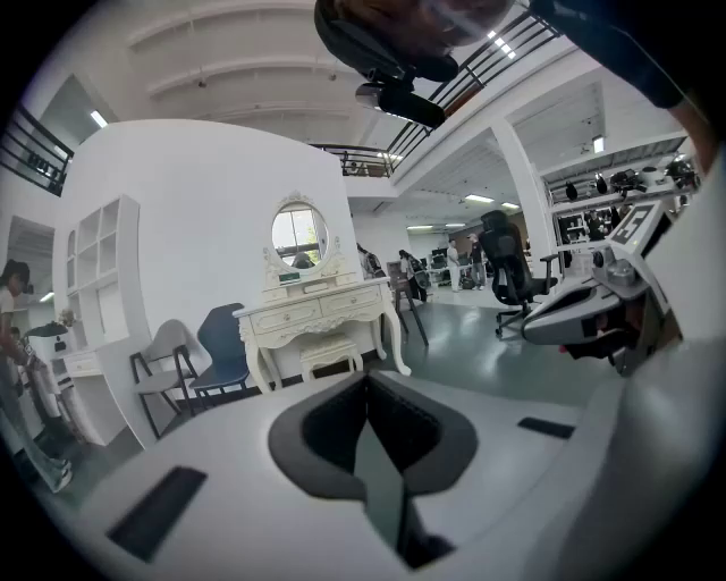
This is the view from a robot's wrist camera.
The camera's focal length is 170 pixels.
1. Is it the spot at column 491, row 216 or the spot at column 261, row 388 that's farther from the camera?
The spot at column 491, row 216
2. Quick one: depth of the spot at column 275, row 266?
1.16 meters
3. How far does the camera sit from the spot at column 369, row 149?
2.87 meters
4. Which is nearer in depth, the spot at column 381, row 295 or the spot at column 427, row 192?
The spot at column 381, row 295
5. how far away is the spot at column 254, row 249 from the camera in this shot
1.10 meters
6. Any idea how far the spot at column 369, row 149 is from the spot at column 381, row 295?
3.39 meters
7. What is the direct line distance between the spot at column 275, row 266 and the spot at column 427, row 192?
3.88 meters
